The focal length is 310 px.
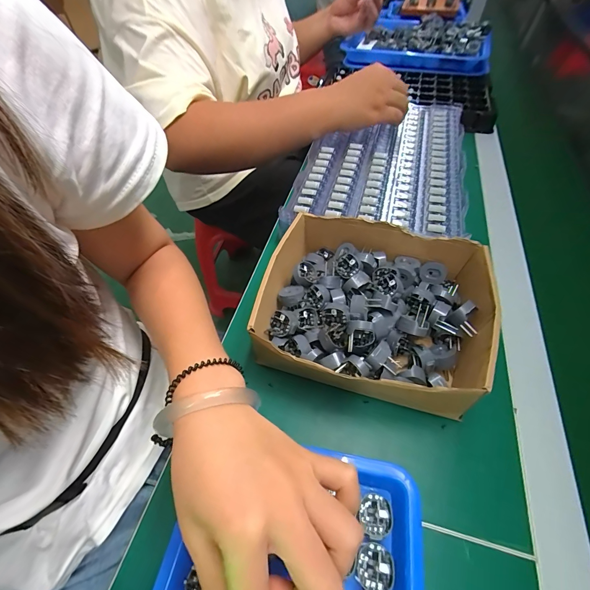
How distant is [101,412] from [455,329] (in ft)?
1.098

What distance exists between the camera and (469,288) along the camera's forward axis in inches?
13.90

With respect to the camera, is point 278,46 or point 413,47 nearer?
point 278,46

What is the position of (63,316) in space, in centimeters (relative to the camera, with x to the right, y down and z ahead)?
(-11.3, 1.0, 15.1)

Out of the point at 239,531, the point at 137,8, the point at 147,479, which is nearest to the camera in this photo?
the point at 239,531

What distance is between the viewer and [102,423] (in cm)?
26.1

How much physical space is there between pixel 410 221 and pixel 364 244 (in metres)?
0.072

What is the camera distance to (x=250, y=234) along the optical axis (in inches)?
30.18

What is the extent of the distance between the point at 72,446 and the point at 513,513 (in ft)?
1.157

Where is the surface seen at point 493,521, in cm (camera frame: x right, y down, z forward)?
(15.6, 17.7, 24.2)

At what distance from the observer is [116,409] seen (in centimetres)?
27.1

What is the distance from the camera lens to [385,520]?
234 mm

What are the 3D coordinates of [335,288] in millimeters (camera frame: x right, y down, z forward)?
(45, -7, 340)

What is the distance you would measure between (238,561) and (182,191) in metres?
0.702

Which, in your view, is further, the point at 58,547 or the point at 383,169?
the point at 383,169

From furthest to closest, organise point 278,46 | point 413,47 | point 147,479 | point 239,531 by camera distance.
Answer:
point 413,47, point 278,46, point 147,479, point 239,531

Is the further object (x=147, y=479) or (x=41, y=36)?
(x=147, y=479)

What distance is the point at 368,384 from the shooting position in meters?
0.249

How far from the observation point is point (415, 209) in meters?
0.408

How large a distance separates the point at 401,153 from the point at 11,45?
483 millimetres

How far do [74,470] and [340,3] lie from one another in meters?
0.990

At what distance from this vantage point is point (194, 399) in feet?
0.620

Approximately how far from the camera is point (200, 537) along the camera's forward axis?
0.158m
